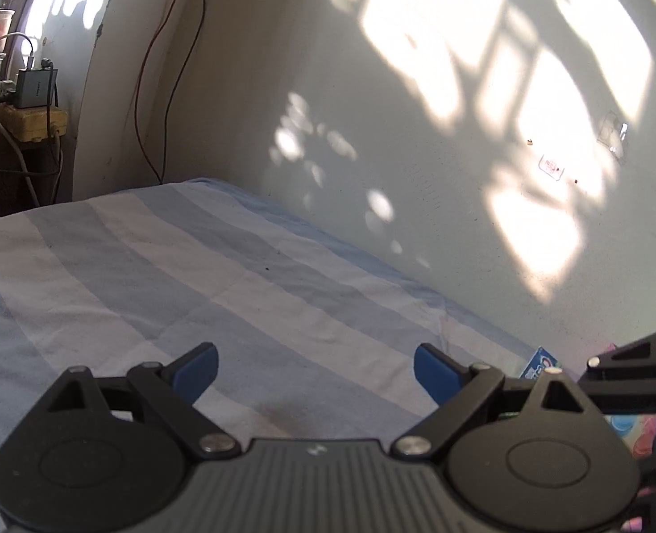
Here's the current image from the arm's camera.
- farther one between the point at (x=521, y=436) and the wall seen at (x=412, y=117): The wall seen at (x=412, y=117).
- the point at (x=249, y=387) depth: 0.18 metres.
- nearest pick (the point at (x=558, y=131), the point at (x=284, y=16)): The point at (x=558, y=131).
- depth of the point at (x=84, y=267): 0.20 metres.
